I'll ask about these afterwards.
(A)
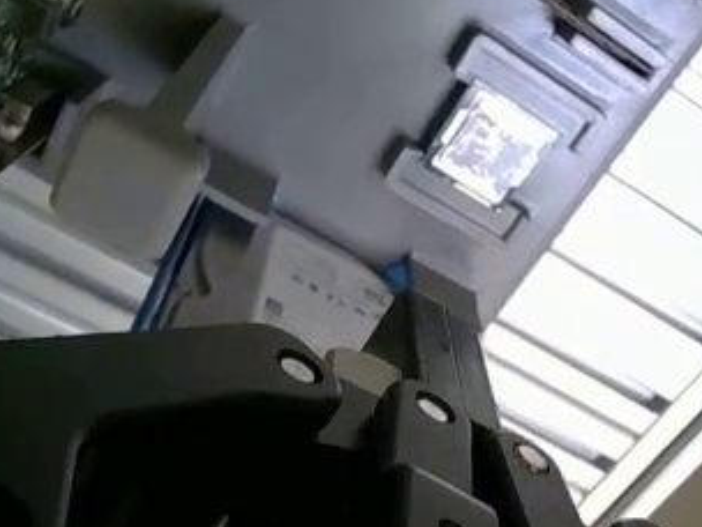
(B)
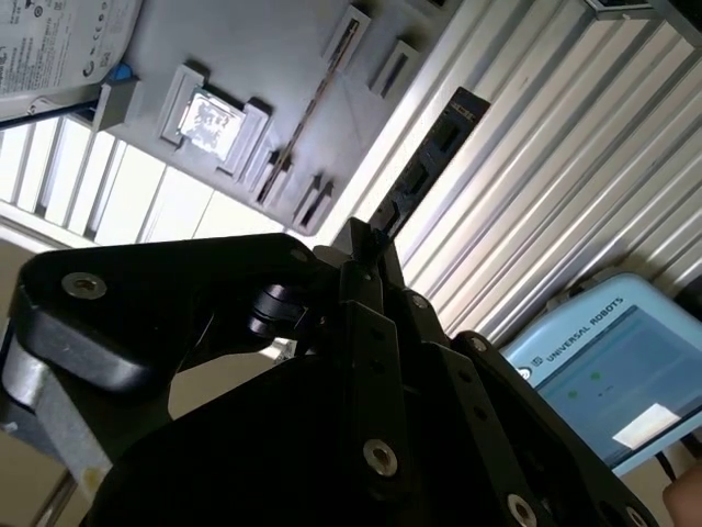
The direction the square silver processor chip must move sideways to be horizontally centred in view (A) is left.
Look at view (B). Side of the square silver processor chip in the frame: left.
